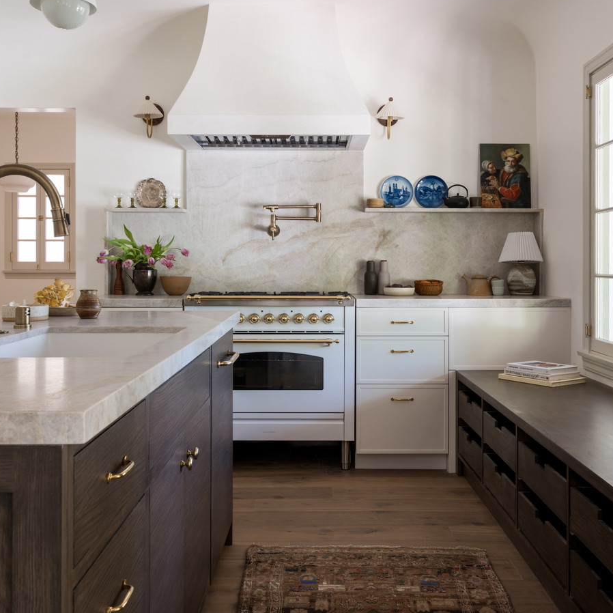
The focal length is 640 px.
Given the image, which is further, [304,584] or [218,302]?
[218,302]

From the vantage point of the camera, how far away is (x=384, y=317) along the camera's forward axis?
141 inches

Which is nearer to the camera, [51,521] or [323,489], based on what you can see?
[51,521]

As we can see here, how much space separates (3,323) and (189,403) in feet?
2.49

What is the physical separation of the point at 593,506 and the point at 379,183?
2813 mm

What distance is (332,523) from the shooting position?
2.79 meters

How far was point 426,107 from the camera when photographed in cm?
416

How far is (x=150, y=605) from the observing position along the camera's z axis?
123cm

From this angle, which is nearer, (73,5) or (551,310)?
(73,5)

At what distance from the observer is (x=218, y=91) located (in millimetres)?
3721

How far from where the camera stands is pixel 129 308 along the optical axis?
12.0ft

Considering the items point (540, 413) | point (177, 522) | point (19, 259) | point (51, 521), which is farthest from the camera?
point (19, 259)

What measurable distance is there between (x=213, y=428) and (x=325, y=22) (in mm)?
2812

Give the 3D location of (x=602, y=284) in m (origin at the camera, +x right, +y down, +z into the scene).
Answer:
(1.48, -0.11, 3.18)

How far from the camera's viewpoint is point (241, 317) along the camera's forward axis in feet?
11.8

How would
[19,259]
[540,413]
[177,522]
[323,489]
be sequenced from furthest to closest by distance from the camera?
1. [19,259]
2. [323,489]
3. [540,413]
4. [177,522]

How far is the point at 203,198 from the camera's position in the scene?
13.8 ft

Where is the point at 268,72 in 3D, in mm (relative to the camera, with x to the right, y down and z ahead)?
(-218, -1357, 3773)

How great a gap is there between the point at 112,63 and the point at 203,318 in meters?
2.71

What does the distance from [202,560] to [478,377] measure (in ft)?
6.52

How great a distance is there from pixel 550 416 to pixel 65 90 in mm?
3574

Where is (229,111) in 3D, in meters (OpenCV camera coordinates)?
(-0.43, -1.09, 3.66)

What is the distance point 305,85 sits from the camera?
3738 mm
